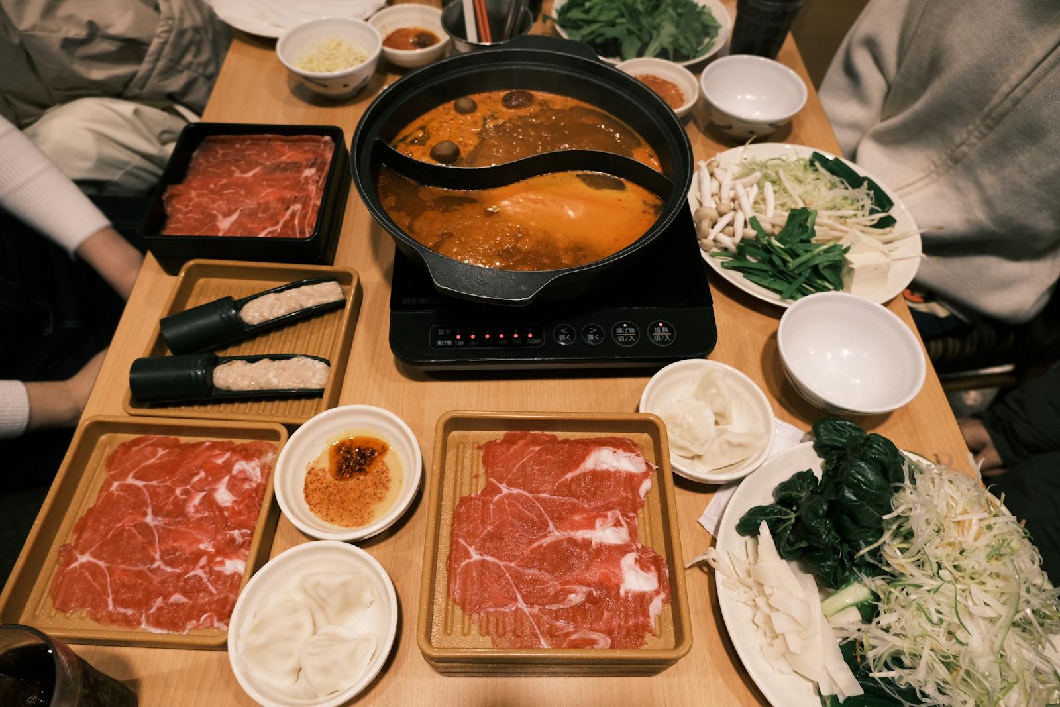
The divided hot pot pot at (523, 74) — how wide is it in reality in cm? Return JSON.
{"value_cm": 25.7}
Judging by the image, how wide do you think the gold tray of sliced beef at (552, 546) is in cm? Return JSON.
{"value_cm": 17.2}
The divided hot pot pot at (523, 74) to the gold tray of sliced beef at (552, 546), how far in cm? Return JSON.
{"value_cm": 36.7}
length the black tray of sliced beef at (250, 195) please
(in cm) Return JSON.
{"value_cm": 17.6}
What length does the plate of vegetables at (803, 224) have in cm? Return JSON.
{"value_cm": 19.7}
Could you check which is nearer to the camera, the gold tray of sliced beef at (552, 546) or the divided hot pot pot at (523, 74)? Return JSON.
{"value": "gold tray of sliced beef"}
